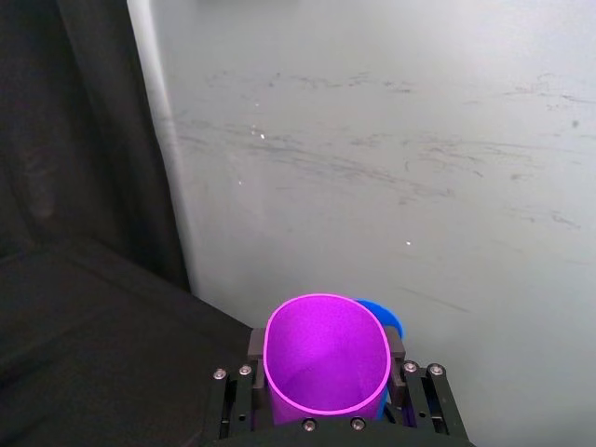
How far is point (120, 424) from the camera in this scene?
1.209ft

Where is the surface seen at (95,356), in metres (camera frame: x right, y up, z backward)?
(-0.253, -0.166, -0.455)

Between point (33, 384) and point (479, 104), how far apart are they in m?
0.629

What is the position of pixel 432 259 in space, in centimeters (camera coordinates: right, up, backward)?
(21.3, -5.6, -57.8)

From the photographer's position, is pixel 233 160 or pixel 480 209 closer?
pixel 480 209

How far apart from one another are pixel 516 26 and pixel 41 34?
2.504 feet

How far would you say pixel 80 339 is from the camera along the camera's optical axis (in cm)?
48.4

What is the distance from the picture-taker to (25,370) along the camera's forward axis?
43.8 centimetres

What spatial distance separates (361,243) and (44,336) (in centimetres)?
50.2

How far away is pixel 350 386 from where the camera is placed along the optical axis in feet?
0.567

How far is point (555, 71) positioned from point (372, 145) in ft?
0.811

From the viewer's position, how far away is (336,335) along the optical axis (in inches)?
6.71

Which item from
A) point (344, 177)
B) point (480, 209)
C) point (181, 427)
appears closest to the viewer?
point (181, 427)

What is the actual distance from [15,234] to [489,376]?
2.949 ft

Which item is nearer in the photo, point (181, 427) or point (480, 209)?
point (181, 427)

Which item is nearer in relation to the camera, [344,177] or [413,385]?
[413,385]

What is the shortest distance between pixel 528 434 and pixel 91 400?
2.097 ft

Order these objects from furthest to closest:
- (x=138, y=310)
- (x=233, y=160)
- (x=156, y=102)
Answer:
(x=156, y=102), (x=233, y=160), (x=138, y=310)

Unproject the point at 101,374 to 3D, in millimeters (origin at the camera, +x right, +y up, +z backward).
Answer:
(-231, -177, -427)

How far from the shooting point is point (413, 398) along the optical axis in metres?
0.131

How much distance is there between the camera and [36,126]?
689 mm

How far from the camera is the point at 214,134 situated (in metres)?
0.825

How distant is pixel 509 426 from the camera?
1.967ft
